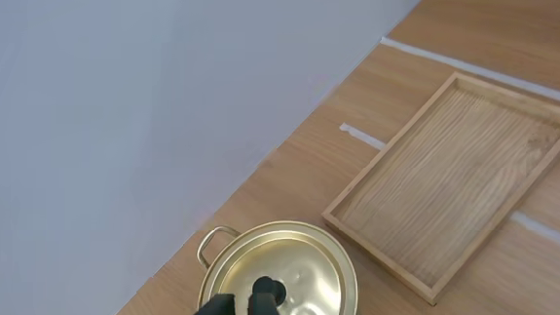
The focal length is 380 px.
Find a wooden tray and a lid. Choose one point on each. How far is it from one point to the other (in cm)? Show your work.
Wooden tray: at (457, 176), depth ~ 43.6 cm
Lid: at (301, 278), depth ~ 37.3 cm
Gap across the image ~ 21.2 cm
Depth gap = 43.6 - 37.3 = 6.3 cm
Distance = sqrt(gap across the image**2 + depth gap**2) = sqrt(21.2**2 + 6.3**2) = 22.1 cm
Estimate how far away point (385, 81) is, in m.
0.552
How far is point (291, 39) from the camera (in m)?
0.477
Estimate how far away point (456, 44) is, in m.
0.536
